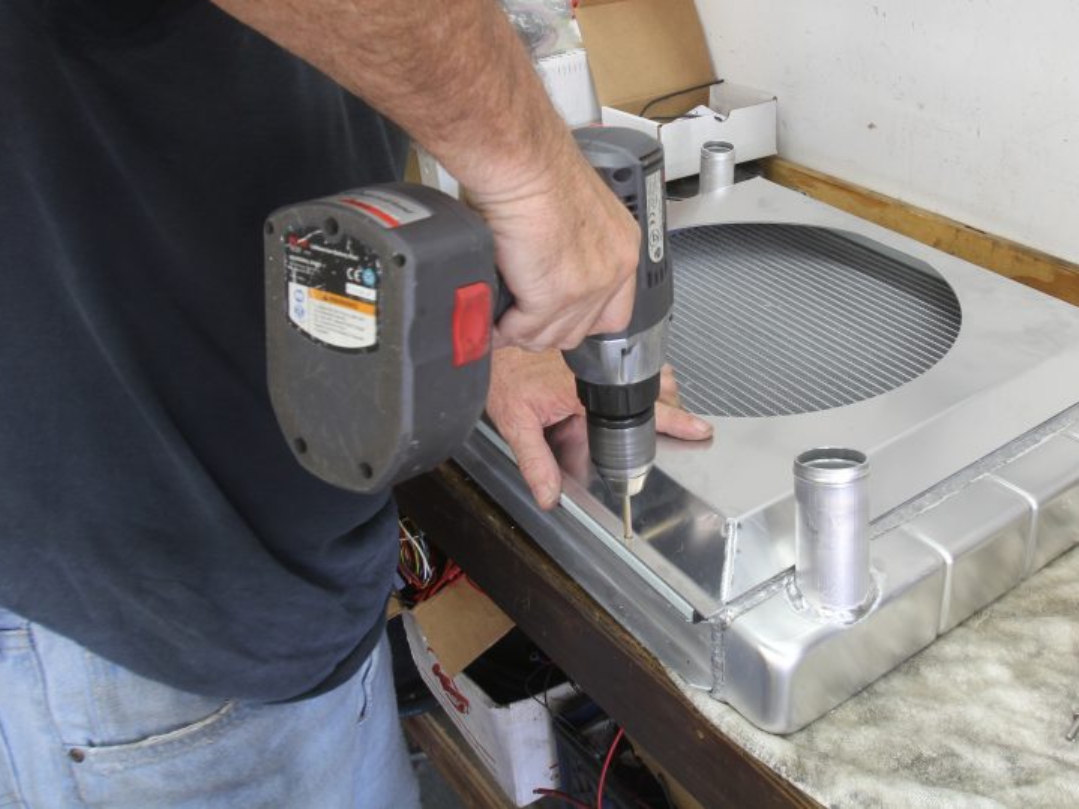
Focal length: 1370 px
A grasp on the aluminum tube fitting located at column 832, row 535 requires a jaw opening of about 4.2 cm.
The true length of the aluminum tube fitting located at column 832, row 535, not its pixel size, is 9.9 cm.
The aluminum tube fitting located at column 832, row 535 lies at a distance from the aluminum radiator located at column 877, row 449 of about 13.1 cm.
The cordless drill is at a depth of 65.2 cm.
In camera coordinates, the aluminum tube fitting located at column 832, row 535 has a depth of 79.3 cm.
